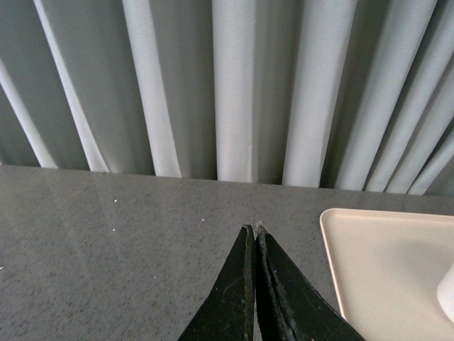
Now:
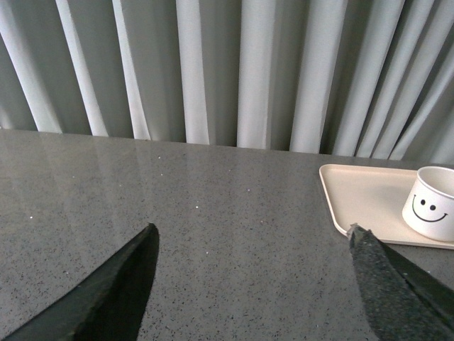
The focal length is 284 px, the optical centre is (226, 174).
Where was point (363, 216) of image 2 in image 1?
[382, 298]
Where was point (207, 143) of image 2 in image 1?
[179, 176]
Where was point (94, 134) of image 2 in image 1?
[42, 166]
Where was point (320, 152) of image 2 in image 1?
[321, 185]
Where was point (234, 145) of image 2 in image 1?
[214, 178]
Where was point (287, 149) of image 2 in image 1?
[279, 182]
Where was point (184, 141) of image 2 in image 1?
[151, 174]
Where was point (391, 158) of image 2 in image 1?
[410, 193]
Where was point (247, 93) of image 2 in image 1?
[225, 117]
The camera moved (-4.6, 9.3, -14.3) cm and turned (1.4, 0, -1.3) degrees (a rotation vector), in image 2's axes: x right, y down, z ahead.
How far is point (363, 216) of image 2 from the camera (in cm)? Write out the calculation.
In image 1: (382, 298)
Lens distortion: small
With the camera's turn undone = (382, 298) rotated by (-1.4, 0, 1.3) degrees = (381, 310)
Disparity in y = 310 − 216 = 94 px
Pixels from centre = 310 − 174 = 136 px
Depth = (focal length × move down − pixels from centre × move ahead) / disparity = (284 × 9.3 − 136 × (-14.3)) / 94 = (2641.2 − (-1944.8)) / 94 = 4586 / 94 = 48.8 cm
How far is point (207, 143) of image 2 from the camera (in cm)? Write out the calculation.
In image 1: (179, 176)
Lens distortion: small
With the camera's turn undone = (179, 176) rotated by (-1.4, 0, 1.3) degrees = (179, 182)
Disparity in y = 182 − 143 = 39 px
Pixels from centre = 182 − 174 = 8 px
Depth = (focal length × move down − pixels from centre × move ahead) / disparity = (284 × 9.3 − 8 × (-14.3)) / 39 = (2641.2 − (-114.4)) / 39 = 2755.6 / 39 = 70.7 cm
